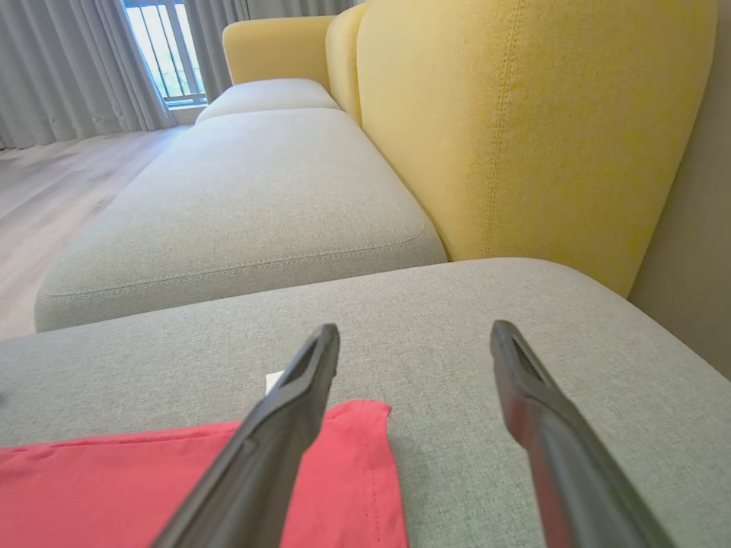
(1) From this vantage point, how far off is point (648, 193)?
Solution: The depth of point (648, 193) is 47.6 centimeters.
(2) Can you tell if point (681, 100) is more than 30 centimeters away from the camera? Yes or no?
Solution: Yes
(3) Measure the straight-line distance from point (539, 445) to point (180, 401).
Solution: The segment joining point (539, 445) and point (180, 401) has a length of 23.8 centimeters.
(4) I need to know which is nearer the camera, point (535, 269) or point (582, 348).
Solution: Comparing how far point (535, 269) and point (582, 348) are from the camera, the nearer is point (582, 348).
(5) Taking depth into account, what's the distance between point (535, 269) and point (648, 193)?
Solution: Point (535, 269) and point (648, 193) sit about 24.9 centimeters from each other.
(6) Calculate the distance from point (582, 348) to point (681, 100).
Solution: Measured point to point, point (582, 348) and point (681, 100) are 37.4 centimeters apart.
(7) Of point (539, 445) and point (180, 401), which is a longer way from the camera?
Solution: Of the two, point (539, 445) and point (180, 401), the farther is point (180, 401).
(8) Is it more than 500 centimeters from the camera to point (274, 62)? Yes or no?
Solution: No
